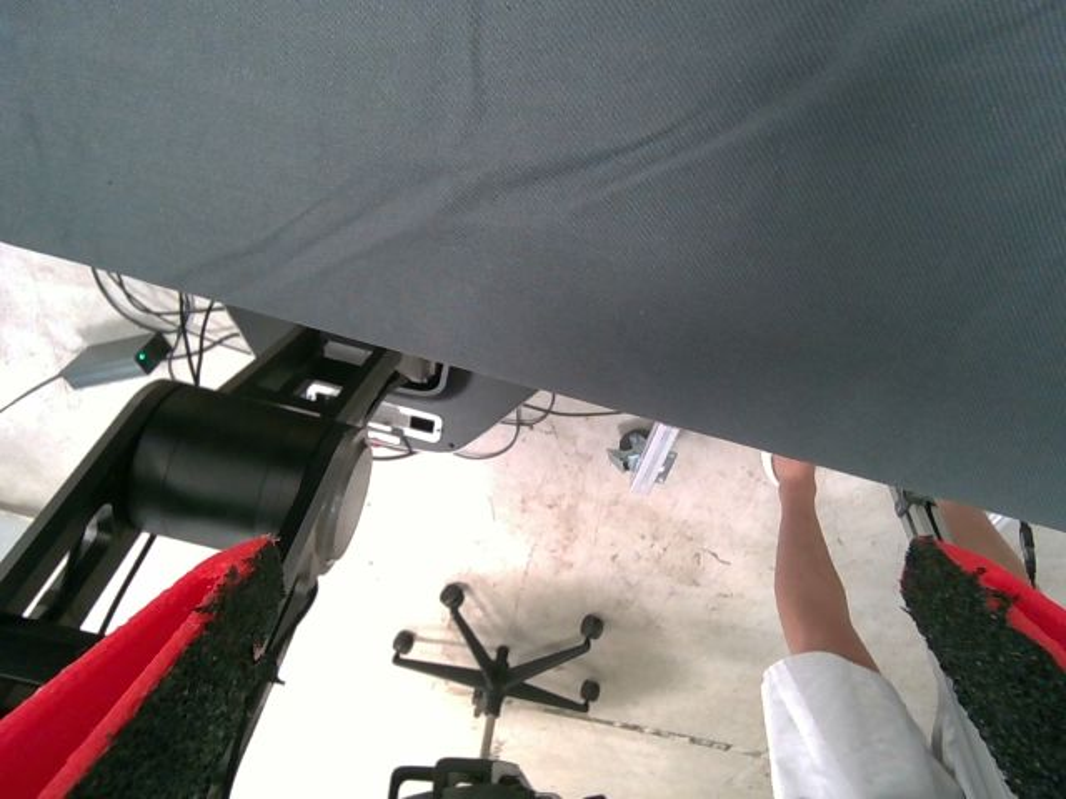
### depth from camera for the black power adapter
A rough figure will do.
Estimated at 1385 millimeters.

